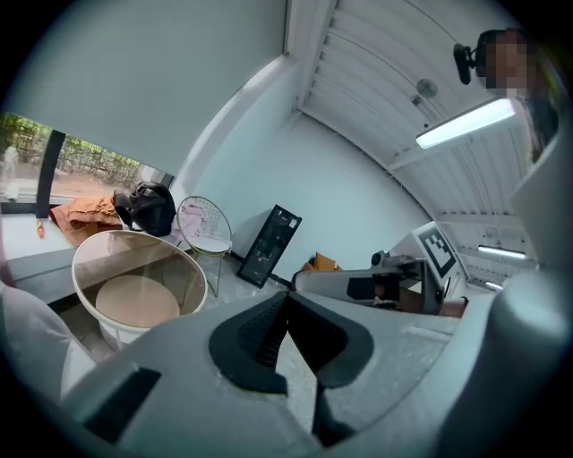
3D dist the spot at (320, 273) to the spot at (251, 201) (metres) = 2.03
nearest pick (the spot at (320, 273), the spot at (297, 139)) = spot at (320, 273)
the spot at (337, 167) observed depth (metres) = 2.14
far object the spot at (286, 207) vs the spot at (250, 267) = spot at (286, 207)
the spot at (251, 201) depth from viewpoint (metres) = 2.02
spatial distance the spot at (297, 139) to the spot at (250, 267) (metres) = 2.13
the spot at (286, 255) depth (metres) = 2.12
